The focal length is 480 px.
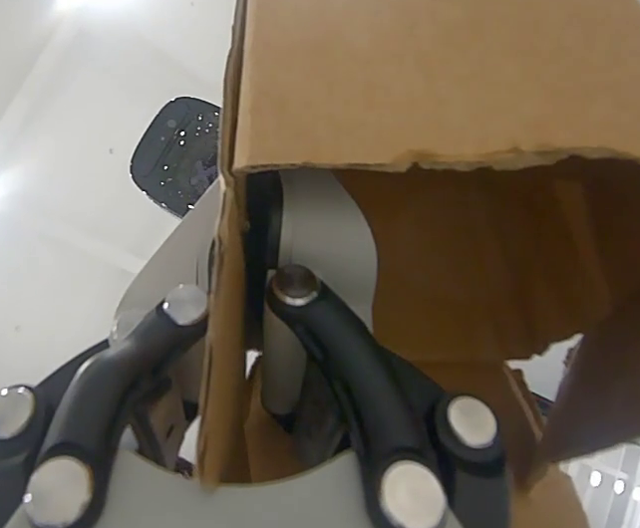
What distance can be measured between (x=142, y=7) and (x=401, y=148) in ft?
13.489

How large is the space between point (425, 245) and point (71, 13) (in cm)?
405.0

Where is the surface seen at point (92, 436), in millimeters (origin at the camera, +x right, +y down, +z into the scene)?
(-29, 23, 63)

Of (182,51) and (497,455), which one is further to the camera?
(182,51)

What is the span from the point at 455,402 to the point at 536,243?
108 millimetres

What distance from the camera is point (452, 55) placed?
86 mm

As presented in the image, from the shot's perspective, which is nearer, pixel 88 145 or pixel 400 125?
pixel 400 125

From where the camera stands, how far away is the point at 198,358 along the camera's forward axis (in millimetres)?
85

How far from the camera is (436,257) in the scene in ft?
0.624

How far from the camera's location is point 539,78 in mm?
84

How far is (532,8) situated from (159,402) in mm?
101

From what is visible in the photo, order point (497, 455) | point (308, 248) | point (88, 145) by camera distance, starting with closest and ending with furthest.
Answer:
point (497, 455), point (308, 248), point (88, 145)

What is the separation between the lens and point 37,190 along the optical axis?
140.77 inches

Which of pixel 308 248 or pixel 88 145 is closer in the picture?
pixel 308 248

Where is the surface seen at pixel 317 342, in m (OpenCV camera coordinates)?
(0.000, 0.013, 0.085)

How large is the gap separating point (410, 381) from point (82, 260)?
4331mm

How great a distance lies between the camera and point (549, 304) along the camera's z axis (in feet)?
0.546

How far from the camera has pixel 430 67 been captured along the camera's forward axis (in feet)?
0.273

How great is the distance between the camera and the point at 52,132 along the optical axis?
3.456 metres

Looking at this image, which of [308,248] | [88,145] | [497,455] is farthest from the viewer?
[88,145]

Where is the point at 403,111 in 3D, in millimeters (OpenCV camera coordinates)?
(14, -24, 77)

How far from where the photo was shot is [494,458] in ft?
0.240

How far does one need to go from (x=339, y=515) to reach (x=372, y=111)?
55 millimetres
